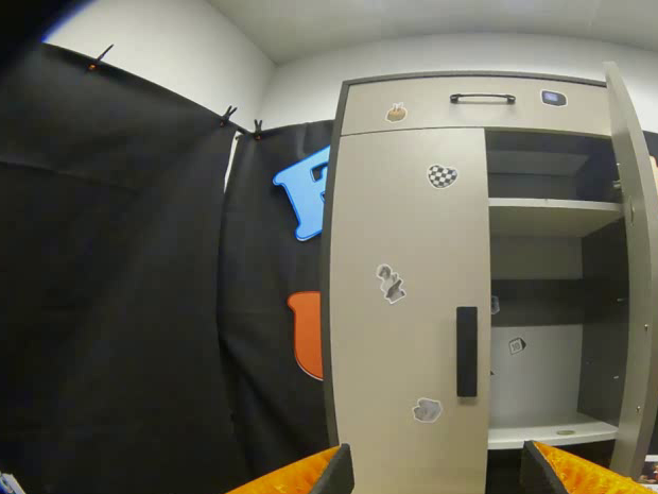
How far away from the viewer does the surface at [522, 391] sit (cm)?

61.1 cm

How far is the shoe cabinet @ [396, 319] from where the picture was taken (cm)?

47.6 cm

Let me know the depth of the surface at [313, 164]. Give it in cm.

108.4 cm

Of the surface at [619, 399] and the surface at [177, 447], which sits deeper in the scene?

The surface at [177, 447]

Which one is closer to the lens, the surface at [367, 49] or the surface at [460, 230], in this image?

The surface at [460, 230]

Depth estimate for the surface at [315, 360], please. Give it in cm.

94.8 cm

Next, the distance between the shoe cabinet @ [396, 319] and the surface at [177, 447]. Give it in cm.

79.9 cm

What is the direct line distance between the surface at [313, 164] and the surface at [367, 49] (cm)?

126.8 cm

